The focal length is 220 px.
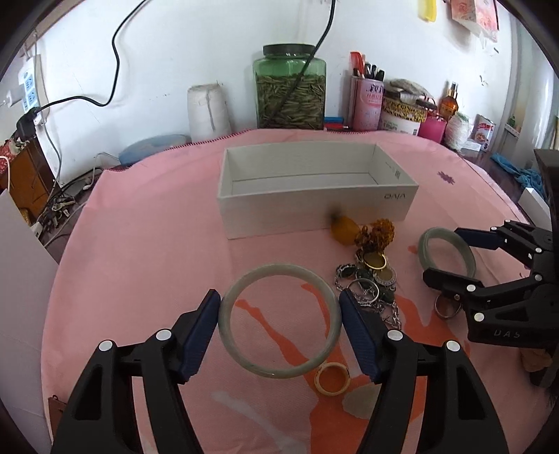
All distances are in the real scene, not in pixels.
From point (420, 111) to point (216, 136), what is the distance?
1.272 ft

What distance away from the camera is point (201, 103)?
0.271m

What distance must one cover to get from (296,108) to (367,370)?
0.344m

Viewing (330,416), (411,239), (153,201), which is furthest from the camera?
(153,201)

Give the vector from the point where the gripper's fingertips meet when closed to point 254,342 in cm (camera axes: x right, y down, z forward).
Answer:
(-1.7, 3.4, 0.0)

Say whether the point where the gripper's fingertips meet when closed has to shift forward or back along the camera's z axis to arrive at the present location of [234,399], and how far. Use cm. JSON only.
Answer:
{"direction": "back", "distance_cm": 2.8}

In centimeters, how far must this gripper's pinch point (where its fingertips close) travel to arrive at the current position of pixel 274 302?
2.4

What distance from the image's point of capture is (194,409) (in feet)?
0.314

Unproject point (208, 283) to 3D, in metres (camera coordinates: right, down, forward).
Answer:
(-0.058, 0.036, 0.161)

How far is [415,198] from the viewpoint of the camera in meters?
0.229

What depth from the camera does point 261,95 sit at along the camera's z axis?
29.4 centimetres

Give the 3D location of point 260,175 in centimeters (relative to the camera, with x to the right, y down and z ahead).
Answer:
(-2.4, -7.4, 24.8)

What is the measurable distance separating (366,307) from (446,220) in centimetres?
16.6

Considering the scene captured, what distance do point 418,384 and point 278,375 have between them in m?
0.100

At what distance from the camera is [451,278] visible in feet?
0.394

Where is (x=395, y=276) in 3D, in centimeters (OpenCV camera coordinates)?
(9.3, 3.1, 15.3)

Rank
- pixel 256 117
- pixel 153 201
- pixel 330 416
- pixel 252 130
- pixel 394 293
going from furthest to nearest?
1. pixel 256 117
2. pixel 252 130
3. pixel 153 201
4. pixel 394 293
5. pixel 330 416

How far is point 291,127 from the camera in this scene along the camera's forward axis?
1.057 feet

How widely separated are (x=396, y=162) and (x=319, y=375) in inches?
8.46

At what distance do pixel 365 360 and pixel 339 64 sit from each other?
46.6 cm

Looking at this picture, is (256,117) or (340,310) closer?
(340,310)

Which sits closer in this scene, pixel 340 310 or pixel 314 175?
pixel 340 310

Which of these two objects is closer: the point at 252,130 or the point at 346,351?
the point at 346,351

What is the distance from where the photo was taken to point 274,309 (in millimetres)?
147

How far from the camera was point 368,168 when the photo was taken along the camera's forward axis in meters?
0.258

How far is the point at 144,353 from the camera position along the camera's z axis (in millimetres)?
57

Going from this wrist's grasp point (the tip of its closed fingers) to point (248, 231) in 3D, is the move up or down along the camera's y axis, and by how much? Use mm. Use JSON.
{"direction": "up", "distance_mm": 40}
